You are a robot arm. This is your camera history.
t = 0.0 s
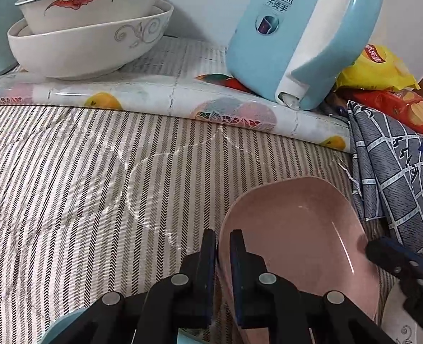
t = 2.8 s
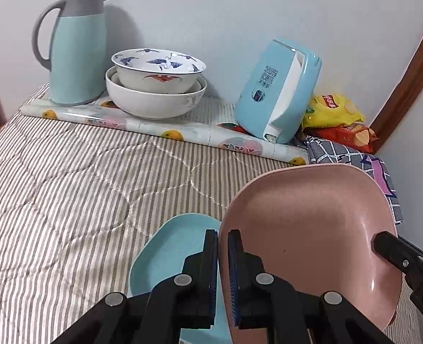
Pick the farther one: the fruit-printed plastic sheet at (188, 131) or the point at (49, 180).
The fruit-printed plastic sheet at (188, 131)
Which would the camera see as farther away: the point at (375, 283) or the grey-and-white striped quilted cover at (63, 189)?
The grey-and-white striped quilted cover at (63, 189)
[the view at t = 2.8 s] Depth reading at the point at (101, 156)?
31.5 centimetres
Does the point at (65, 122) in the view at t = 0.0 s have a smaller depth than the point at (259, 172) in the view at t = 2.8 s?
Yep
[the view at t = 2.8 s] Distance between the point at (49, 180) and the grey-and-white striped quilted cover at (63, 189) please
3.3 centimetres
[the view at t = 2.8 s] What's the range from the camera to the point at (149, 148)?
35.3 centimetres
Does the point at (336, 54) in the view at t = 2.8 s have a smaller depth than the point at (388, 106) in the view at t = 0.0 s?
Nope
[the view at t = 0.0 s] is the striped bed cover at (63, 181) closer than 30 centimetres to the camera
Yep
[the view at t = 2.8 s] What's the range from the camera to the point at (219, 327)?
19.4 centimetres
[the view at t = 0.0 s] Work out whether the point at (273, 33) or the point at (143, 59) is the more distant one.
The point at (143, 59)
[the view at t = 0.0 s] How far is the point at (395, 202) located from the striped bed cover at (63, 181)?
30.4 centimetres
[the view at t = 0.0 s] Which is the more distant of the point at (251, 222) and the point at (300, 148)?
The point at (300, 148)
